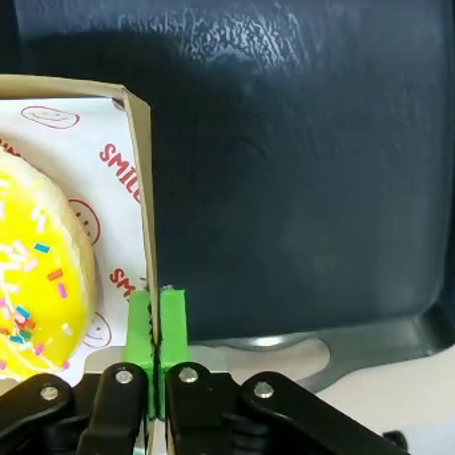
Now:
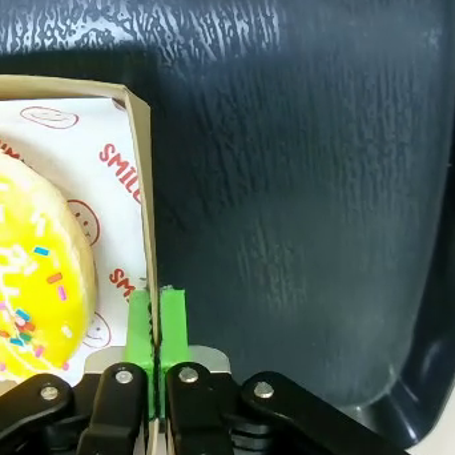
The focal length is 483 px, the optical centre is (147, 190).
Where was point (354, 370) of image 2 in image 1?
[408, 285]
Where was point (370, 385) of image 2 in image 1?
[420, 297]
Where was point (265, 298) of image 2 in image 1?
[343, 231]
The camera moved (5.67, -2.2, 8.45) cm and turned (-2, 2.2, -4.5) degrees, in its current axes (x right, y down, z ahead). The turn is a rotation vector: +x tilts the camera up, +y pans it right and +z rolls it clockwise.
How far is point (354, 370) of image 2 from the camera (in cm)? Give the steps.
Same point in image 1: (408, 285)
Lens distortion: too large to triangulate
Depth ≈ 21.2 cm
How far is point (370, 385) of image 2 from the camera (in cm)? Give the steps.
Same point in image 1: (420, 297)
Lens distortion: too large to triangulate
Depth ≈ 21.5 cm
